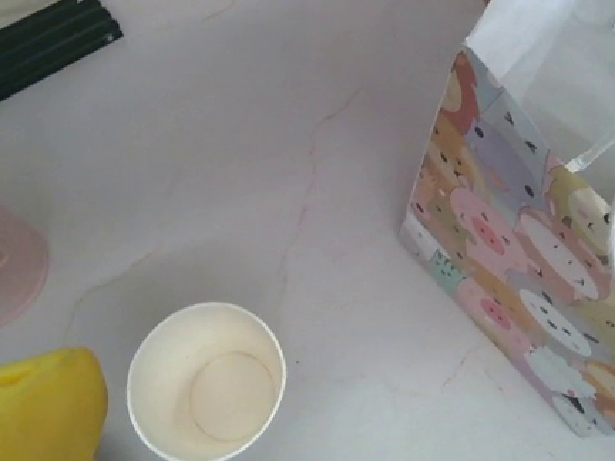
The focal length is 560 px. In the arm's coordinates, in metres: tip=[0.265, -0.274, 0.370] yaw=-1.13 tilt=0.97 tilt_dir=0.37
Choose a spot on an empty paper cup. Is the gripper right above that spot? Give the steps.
Empty paper cup: at (205, 383)
Where the gripper would land: (331, 458)
Gap right in the picture ≈ -0.094 m
Gap up in the picture ≈ 0.049 m
Picture right, in the arm's axes = (cos(yaw), sin(yaw)) = (cos(-1.13), sin(-1.13)) = (0.427, -0.904)
Picture up, in the arm's axes = (-sin(yaw), cos(yaw)) = (0.904, 0.427)
Move = gap right × picture right + gap up × picture up = -0.094 × (0.427, -0.904) + 0.049 × (0.904, 0.427) = (0.004, 0.106) m
Goal = tip + move = (0.265, -0.274) + (0.004, 0.106) = (0.269, -0.168) m
Distance to move = √(0.004² + 0.106²) = 0.106 m
Lined up (within 0.02 m)? 0.106 ≥ 0.02, so no
